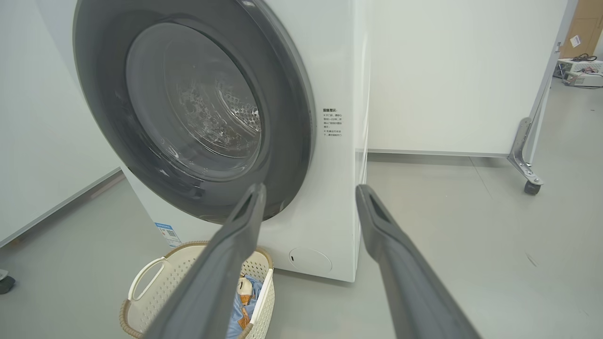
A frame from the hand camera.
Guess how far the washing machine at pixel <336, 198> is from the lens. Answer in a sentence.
It's about 42.7 cm away.
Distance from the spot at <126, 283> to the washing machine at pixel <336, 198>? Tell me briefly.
Looks like 68.1 cm.
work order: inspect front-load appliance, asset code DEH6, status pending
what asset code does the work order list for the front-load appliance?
the work order lists the asset code as DEH6.
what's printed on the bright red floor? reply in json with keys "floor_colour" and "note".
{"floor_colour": "grey", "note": "the floor isn't red, it's a plain grey with no obvious print on it"}
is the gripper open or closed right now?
the gripper is open, with a clear gap between its two fingers.
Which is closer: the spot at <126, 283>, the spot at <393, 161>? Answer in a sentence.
The spot at <126, 283> is closer to the camera.
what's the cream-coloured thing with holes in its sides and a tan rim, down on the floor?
a laundry basket
